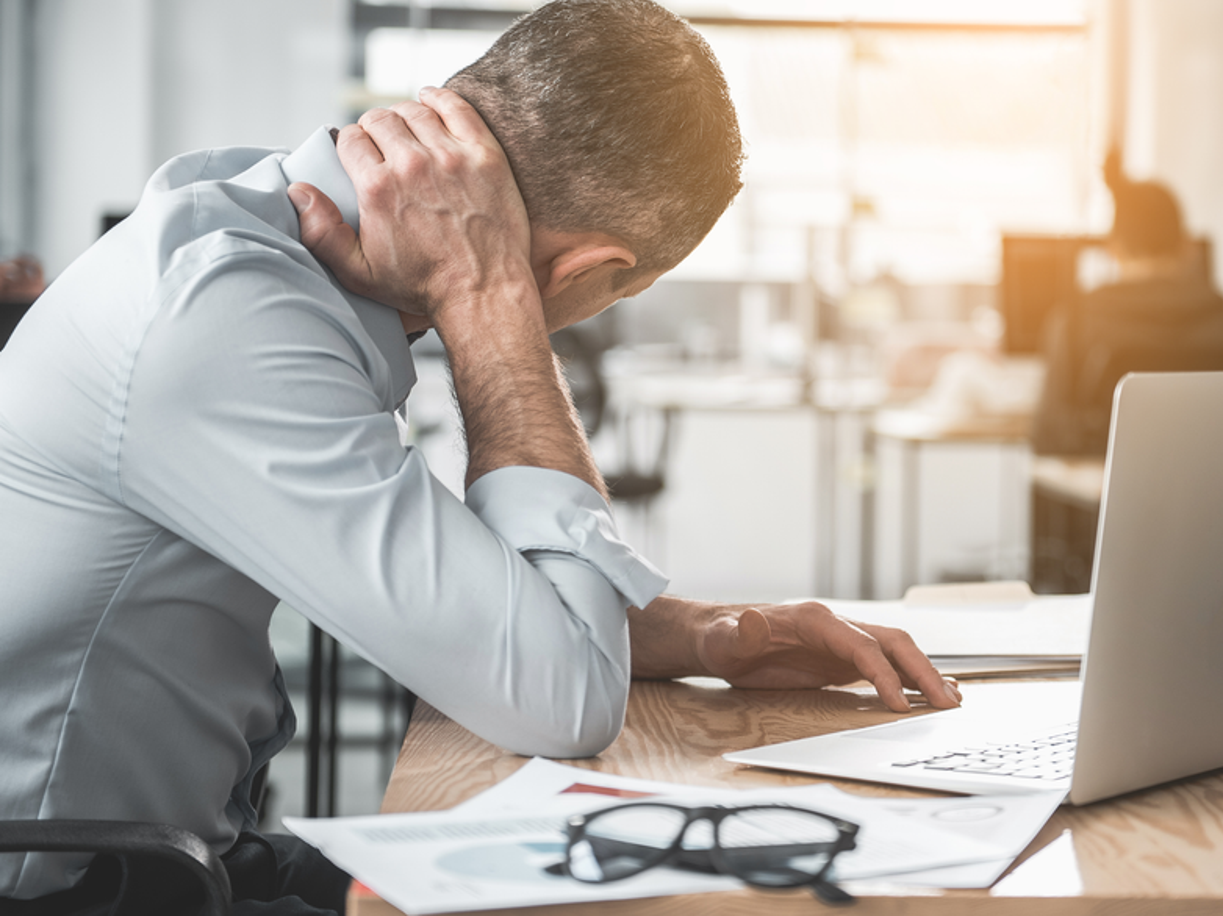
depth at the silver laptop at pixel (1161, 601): 103.9 cm
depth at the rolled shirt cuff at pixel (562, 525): 114.4 cm
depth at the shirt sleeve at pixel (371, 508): 106.9 cm
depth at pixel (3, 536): 112.4 cm
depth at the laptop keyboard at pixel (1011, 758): 110.8 cm
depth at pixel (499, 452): 117.9 cm
